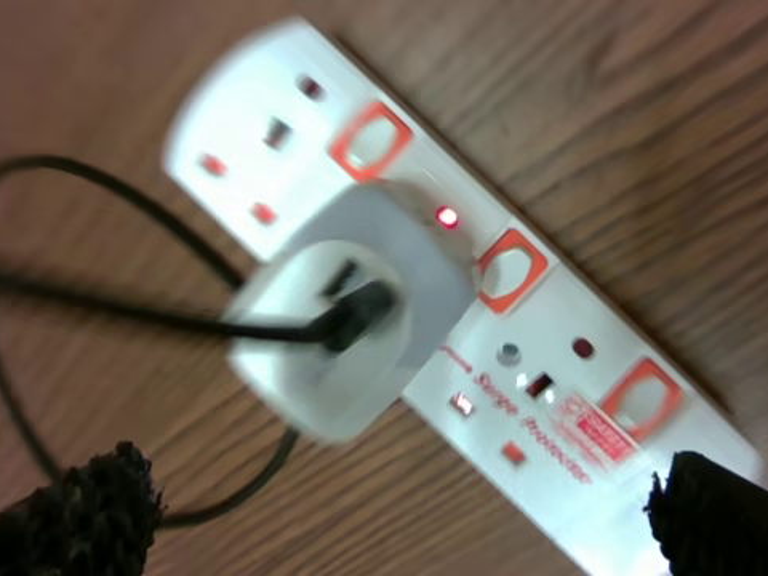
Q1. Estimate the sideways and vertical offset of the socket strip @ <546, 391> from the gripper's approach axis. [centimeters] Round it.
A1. 4 to the right, then 2 down

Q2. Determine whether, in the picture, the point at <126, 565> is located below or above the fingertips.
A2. below

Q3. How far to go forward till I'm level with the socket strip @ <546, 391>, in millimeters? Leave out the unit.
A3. 56

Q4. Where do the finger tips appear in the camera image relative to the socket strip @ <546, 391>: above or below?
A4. below

